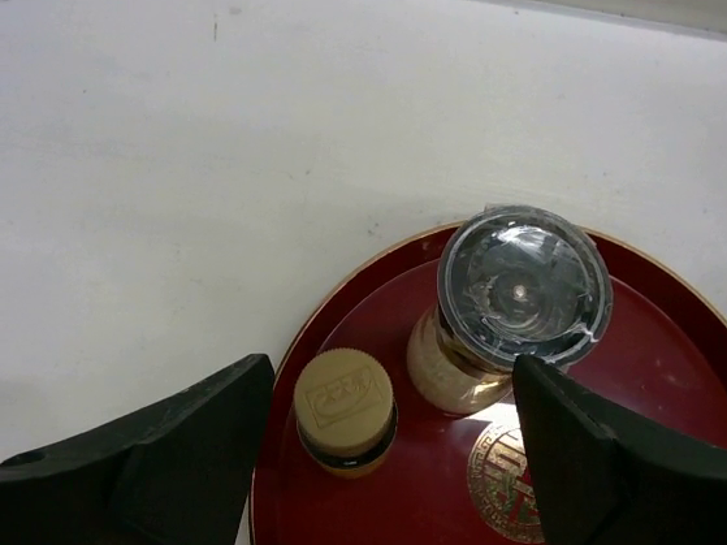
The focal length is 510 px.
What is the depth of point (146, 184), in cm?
31.9
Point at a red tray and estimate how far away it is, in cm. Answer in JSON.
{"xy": [423, 536], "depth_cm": 27.1}
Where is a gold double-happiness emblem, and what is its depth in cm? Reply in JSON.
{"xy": [498, 472], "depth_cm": 28.5}
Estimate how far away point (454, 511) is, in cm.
27.6
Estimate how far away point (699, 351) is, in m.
0.318
